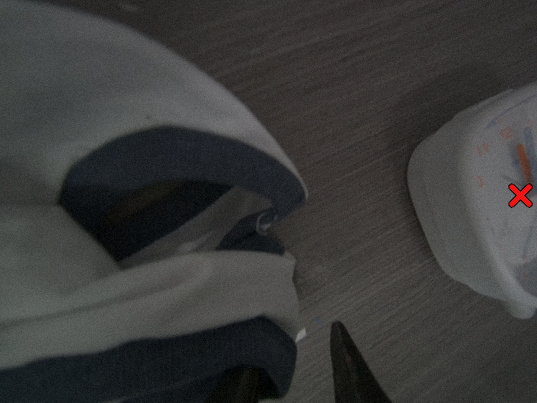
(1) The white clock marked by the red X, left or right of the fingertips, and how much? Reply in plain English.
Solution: Should be 106 millimetres right.
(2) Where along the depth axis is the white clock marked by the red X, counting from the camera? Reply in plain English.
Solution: About 107 millimetres.
